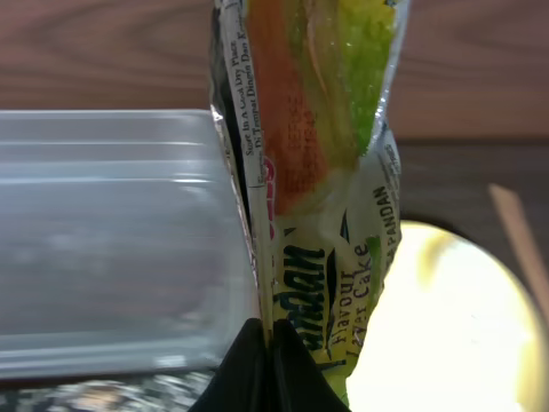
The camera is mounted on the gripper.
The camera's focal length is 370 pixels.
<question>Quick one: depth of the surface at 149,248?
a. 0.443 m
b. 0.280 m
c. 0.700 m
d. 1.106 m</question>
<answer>b</answer>
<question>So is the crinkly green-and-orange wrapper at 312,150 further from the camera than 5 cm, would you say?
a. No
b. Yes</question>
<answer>b</answer>
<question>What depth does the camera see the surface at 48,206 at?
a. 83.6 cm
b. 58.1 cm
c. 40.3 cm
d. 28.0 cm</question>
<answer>d</answer>
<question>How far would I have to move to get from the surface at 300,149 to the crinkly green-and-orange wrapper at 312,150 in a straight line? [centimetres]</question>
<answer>0.3 cm</answer>
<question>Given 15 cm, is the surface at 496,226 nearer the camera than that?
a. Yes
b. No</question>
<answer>b</answer>
